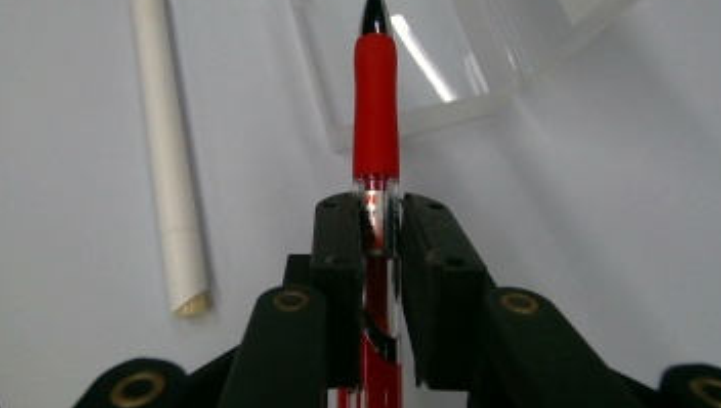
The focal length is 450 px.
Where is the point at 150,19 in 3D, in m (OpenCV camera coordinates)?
(-0.086, -0.076, 0.175)

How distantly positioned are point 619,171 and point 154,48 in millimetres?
185

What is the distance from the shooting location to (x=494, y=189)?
16.7cm

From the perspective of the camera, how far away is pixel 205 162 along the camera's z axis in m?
0.17

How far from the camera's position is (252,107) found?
0.17 m

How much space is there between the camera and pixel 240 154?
169mm

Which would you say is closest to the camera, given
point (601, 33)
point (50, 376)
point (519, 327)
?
point (519, 327)

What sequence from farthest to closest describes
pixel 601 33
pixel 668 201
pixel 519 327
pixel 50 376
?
1. pixel 601 33
2. pixel 668 201
3. pixel 50 376
4. pixel 519 327

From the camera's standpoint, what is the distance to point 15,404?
0.14 meters

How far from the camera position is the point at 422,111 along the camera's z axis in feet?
0.58

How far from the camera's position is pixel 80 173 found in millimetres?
165

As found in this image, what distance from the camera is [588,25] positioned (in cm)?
13.9

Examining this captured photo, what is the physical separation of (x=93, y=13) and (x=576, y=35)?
0.19m

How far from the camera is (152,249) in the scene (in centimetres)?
15.7

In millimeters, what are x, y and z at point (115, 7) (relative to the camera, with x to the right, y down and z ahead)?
(-109, -87, 189)

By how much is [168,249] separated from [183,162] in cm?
3.3

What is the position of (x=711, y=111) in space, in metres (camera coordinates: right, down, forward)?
(0.135, -0.036, 0.178)

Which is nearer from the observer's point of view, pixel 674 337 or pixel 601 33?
pixel 674 337

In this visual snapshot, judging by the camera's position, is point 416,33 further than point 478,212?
Yes

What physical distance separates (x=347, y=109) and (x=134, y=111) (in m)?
0.09

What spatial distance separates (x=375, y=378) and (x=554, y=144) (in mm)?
124

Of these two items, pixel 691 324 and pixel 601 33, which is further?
pixel 601 33
